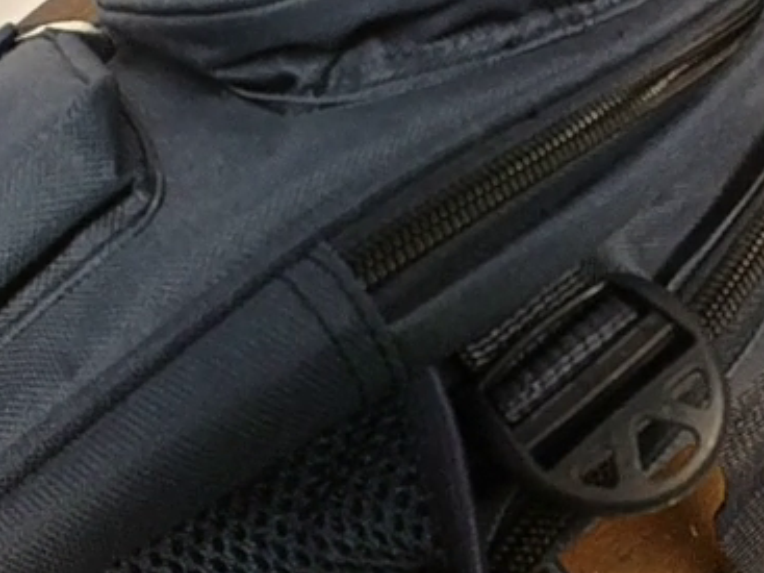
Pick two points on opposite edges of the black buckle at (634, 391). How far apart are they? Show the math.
True size ≈ 3.1 cm
Endpoints: (520, 477), (704, 340)
Size in the image = sqrt((704 - 520)^2 + (477 - 340)^2) = 229 px
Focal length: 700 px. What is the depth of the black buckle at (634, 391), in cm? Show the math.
Depth = focal length * true size / size in the image = 700 * 3.1 / 229 = 9.5 cm
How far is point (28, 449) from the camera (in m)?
0.074
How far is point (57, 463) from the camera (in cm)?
7.6
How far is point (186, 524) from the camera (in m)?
0.089
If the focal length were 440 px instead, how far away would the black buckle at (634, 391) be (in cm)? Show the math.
Depth = focal length * true size / size in the image = 440 * 3.1 / 229 = 6.0 cm
